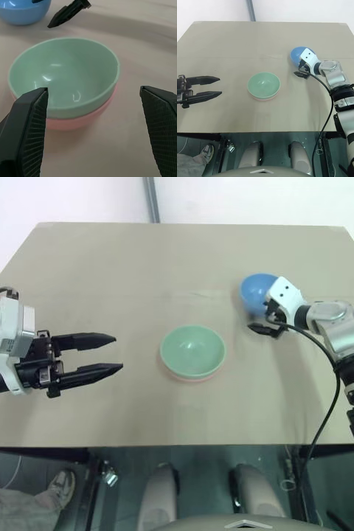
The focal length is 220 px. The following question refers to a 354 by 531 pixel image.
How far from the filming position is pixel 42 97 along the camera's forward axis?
0.289 feet

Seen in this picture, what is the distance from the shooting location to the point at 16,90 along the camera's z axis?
0.246m

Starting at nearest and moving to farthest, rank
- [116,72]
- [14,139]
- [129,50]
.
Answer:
[14,139]
[116,72]
[129,50]

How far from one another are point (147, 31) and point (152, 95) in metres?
0.363

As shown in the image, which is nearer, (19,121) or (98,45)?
(19,121)

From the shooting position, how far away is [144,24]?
438mm

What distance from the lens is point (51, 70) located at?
0.318 m

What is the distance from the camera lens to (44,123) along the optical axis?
0.090 meters

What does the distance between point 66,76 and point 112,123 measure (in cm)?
9.9

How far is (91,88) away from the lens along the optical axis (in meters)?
0.303

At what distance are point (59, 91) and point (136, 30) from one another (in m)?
0.213

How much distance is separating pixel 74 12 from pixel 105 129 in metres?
0.245

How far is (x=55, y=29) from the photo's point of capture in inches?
16.57

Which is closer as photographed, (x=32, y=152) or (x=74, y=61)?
(x=32, y=152)

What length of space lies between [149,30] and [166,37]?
3.5 centimetres

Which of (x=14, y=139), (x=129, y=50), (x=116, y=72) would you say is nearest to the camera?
(x=14, y=139)

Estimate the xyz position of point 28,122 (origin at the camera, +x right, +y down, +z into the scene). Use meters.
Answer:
(-0.020, 0.011, 0.070)

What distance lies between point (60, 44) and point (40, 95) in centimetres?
23.0

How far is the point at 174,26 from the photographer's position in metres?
0.433

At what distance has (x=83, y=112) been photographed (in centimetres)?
23.1

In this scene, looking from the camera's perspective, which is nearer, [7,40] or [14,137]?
[14,137]

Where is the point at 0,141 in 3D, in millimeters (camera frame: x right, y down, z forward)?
(-26, 16, 64)

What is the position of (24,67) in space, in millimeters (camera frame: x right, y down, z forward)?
(-86, -28, 285)
